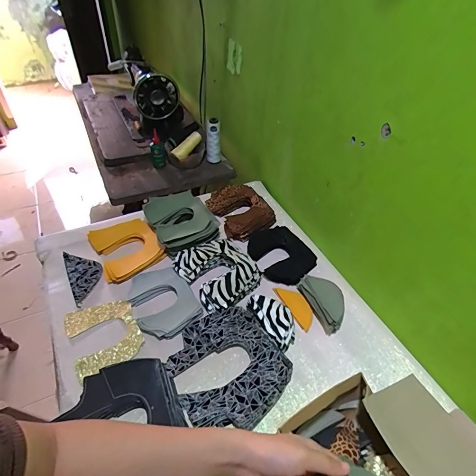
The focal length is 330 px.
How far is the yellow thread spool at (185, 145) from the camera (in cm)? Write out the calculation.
Edges: (175, 157), (201, 135)
True size: about 10.6 cm
Size in the image = sqrt((201 - 175)^2 + (157 - 135)^2) = 34 px
Depth = focal length * true size / size in the image = 330 * 10.6 / 34 = 102.9 cm
